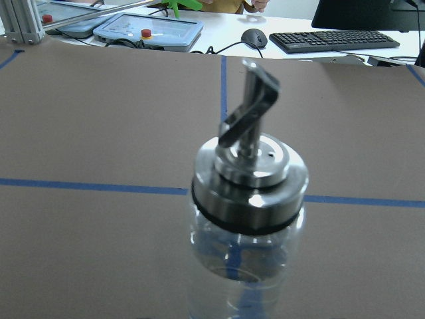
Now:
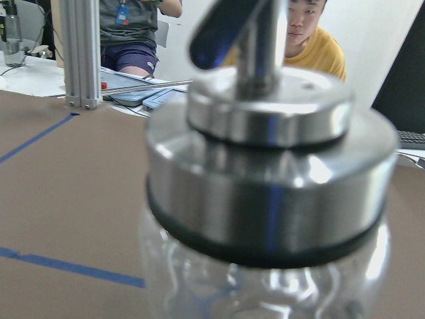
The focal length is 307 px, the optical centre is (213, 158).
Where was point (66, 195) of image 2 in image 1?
[23, 127]
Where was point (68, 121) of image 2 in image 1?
[13, 59]
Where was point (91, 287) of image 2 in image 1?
[57, 195]
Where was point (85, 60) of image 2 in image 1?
out of view
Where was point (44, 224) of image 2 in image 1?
[7, 154]
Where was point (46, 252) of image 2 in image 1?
[13, 175]
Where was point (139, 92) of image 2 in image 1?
[87, 21]
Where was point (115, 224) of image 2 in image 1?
[72, 145]
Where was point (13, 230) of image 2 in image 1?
out of view
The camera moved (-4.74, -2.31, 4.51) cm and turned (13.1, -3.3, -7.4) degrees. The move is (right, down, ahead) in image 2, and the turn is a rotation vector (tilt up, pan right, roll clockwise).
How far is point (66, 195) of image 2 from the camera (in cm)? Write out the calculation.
In image 1: (23, 127)
Lens distortion: small
Corrected for the turn = (23, 127) rotated by (-13.1, 3.3, 7.4) degrees = (48, 175)
Parallax in y = 175 - 195 = -20 px
Pixels from centre = 175 - 158 = 17 px
Depth = (focal length · move down - pixels from centre · move ahead) / parallax = (307 · (-2.31) - 17 · 4.51) / (-20) = (-709.17 - 76.67) / (-20) = -785.84 / (-20) = 39.3 cm
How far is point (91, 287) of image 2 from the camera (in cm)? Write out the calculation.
In image 1: (57, 195)
Lens distortion: small
Corrected for the turn = (57, 195) rotated by (-13.1, 3.3, 7.4) degrees = (64, 247)
Parallax in y = 247 - 287 = -40 px
Pixels from centre = 247 - 158 = 89 px
Depth = (focal length · move down - pixels from centre · move ahead) / parallax = (307 · (-2.31) - 89 · 4.51) / (-40) = (-709.17 - 401.39) / (-40) = -1110.56 / (-40) = 27.8 cm
